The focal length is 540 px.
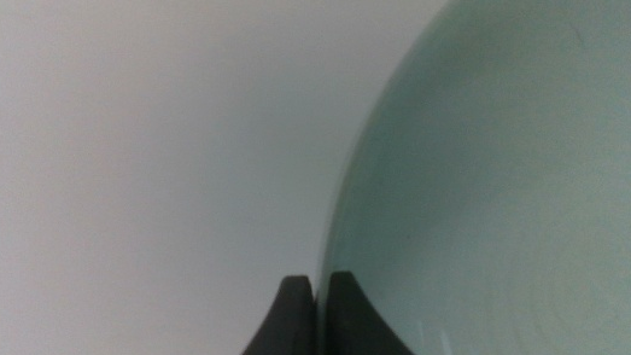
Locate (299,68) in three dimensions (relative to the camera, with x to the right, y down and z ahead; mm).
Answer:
(-7, -47, 233)

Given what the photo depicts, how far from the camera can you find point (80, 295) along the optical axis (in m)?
0.217

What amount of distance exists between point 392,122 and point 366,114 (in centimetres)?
8.4

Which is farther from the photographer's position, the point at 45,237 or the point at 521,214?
the point at 45,237

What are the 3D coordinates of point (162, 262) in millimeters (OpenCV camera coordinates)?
(-62, 35, 222)

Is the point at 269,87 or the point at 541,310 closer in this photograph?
the point at 541,310

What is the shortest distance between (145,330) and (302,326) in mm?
149

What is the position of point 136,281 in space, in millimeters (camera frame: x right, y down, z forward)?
(-72, 42, 221)

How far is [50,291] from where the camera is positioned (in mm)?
215

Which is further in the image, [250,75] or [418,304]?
[250,75]

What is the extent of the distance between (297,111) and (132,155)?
0.229ft

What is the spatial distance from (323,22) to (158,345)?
15.2 centimetres

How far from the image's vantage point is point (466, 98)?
6.11 inches

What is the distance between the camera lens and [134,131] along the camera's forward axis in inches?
8.60

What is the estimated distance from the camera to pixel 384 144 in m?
0.154

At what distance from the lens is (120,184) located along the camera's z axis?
21.8 cm

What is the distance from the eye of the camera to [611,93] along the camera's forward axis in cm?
16.8

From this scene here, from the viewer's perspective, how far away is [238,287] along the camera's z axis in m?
0.228

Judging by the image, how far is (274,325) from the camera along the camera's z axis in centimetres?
9.3

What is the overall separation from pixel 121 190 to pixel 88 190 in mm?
12

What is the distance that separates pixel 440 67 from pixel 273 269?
0.115m
